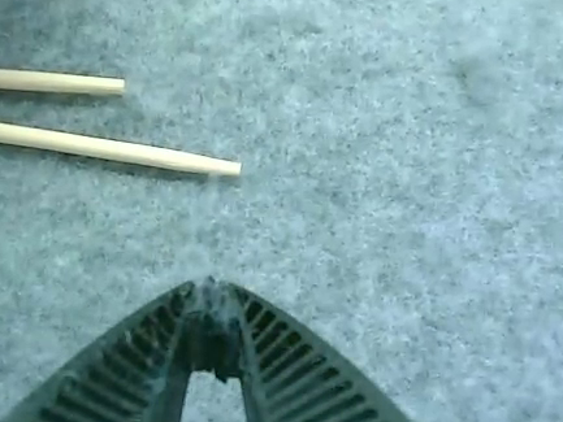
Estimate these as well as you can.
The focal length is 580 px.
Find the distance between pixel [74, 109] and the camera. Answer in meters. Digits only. 0.172
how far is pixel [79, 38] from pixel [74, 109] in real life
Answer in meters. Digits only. 0.025
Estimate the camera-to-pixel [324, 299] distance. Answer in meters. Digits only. 0.165
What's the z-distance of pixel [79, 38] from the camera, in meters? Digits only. 0.180
